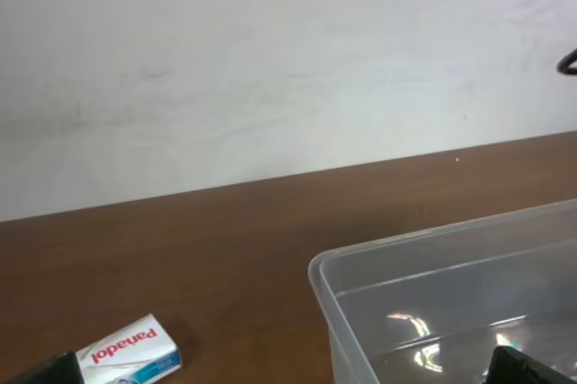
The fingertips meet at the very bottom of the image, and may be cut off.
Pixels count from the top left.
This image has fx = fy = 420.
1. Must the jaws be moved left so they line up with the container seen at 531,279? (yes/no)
no
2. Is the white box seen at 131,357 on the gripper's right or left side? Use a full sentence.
Compared with the jaws, the white box seen at 131,357 is off to the left.
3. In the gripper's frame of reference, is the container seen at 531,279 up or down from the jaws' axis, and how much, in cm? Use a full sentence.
The up/down offset of the container seen at 531,279 from the tool axis, in the end effector's frame, is 10.6 centimeters down.
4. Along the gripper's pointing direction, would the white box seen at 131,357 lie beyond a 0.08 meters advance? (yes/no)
yes
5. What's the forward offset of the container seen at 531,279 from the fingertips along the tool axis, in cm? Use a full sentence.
The forward distance from the fingertips along the tool axis to the container seen at 531,279 is 19.6 centimeters.
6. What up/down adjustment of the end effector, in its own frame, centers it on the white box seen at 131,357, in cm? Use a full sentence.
In the gripper frame, the vertical correction needed to align with the white box seen at 131,357 is 14.6 centimeters down.
